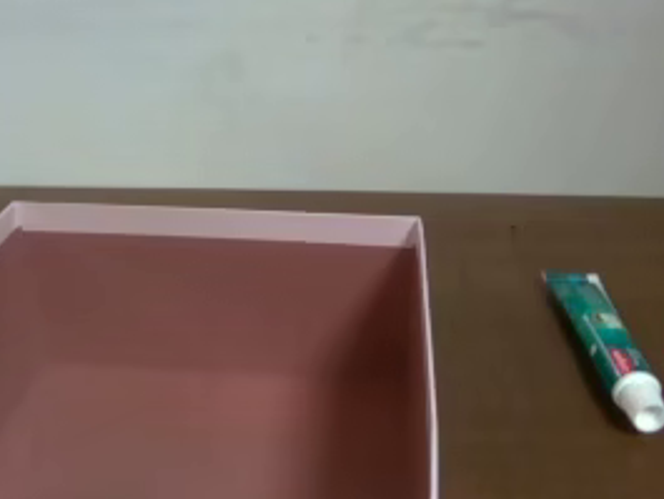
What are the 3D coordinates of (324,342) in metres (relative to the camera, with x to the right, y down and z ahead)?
(-0.004, 0.046, 0.404)

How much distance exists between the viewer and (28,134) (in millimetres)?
619

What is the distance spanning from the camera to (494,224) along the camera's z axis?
58.4 cm

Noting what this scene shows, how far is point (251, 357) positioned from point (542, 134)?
1.024ft

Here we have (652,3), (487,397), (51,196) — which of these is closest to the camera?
(487,397)

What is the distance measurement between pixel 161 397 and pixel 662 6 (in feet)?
1.389

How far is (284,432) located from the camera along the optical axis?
1.245 feet

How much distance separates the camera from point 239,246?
380 millimetres

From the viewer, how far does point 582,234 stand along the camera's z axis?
57.4 centimetres

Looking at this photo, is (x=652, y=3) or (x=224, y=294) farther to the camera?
(x=652, y=3)

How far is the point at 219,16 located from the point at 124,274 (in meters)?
0.255

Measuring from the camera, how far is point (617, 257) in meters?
0.543

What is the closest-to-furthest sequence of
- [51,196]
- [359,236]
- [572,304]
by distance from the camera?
1. [359,236]
2. [572,304]
3. [51,196]

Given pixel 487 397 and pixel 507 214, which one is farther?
pixel 507 214

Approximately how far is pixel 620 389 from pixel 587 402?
2.3cm

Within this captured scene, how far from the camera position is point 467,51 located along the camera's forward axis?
58.2cm

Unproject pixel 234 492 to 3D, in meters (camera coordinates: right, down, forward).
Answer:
(-0.042, 0.104, 0.344)

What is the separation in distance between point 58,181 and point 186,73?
0.139 metres

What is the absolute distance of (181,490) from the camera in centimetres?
34.4

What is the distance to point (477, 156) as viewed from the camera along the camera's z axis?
621 mm

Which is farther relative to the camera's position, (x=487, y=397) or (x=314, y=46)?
(x=314, y=46)

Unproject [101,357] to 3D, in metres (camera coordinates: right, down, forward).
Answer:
(-0.121, 0.056, 0.419)

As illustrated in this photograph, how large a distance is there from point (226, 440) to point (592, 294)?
224 mm
